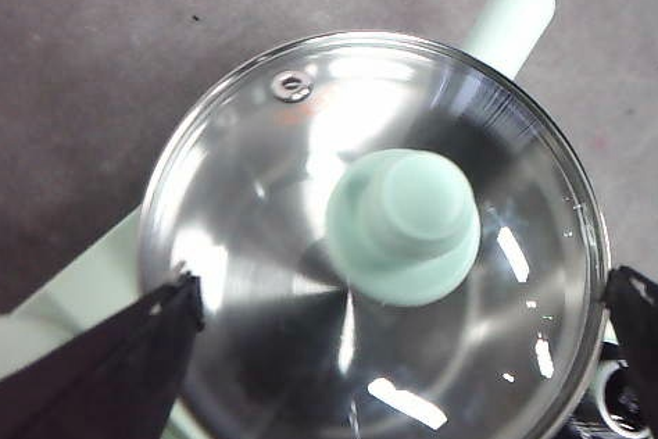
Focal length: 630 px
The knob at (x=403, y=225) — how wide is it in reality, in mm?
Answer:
50 millimetres.
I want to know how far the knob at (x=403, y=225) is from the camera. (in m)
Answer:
0.171 metres.
